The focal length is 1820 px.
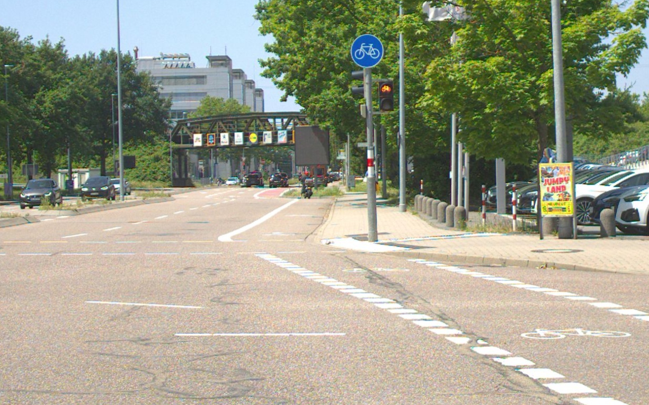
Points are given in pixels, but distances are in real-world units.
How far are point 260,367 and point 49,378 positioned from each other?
1.50 m

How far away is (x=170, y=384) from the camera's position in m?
11.9

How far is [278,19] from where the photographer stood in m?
68.6

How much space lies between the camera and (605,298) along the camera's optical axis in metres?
18.6

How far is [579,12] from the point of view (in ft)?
112

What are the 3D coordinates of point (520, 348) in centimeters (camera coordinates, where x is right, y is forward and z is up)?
(150, 1393, -111)

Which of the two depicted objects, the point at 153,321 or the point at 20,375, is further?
the point at 153,321

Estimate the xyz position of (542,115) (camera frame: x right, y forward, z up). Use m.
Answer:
(4.19, 34.80, 1.65)

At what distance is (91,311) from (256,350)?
13.3 ft

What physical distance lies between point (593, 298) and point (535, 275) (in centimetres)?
406

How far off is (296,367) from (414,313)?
14.0 ft

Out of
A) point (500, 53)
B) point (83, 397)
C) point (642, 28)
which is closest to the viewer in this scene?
point (83, 397)

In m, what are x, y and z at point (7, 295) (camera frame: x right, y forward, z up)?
(-3.44, 19.78, -1.00)

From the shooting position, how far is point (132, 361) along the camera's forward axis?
1315cm

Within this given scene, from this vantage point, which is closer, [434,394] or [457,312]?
[434,394]

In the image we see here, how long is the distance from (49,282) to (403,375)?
35.2 feet

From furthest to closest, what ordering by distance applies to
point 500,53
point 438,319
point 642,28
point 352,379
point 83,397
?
point 500,53 → point 642,28 → point 438,319 → point 352,379 → point 83,397

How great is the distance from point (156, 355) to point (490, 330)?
10.5 feet

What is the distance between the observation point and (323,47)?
219ft

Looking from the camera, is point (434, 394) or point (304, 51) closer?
point (434, 394)

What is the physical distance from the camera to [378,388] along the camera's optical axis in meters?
11.6

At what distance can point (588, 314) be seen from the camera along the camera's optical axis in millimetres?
16739

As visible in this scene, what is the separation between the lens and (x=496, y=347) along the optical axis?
550 inches
